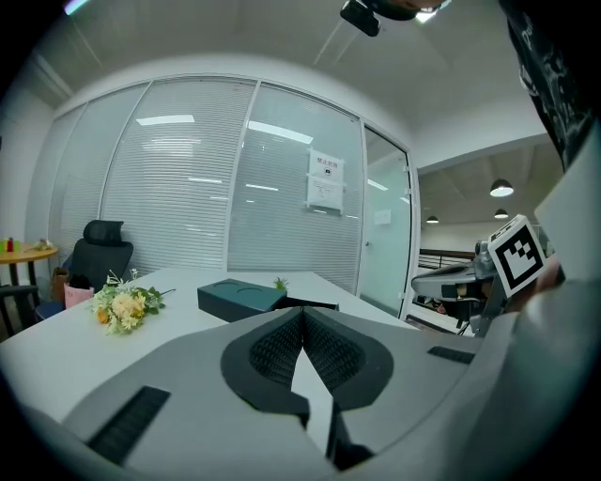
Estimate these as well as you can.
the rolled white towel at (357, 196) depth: not in this picture
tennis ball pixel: no tennis ball in this image
real distance the point at (417, 248) to the point at (174, 302): 2.38 metres
the point at (389, 261) depth value: 1.86 metres
pixel of the box: (241, 297)
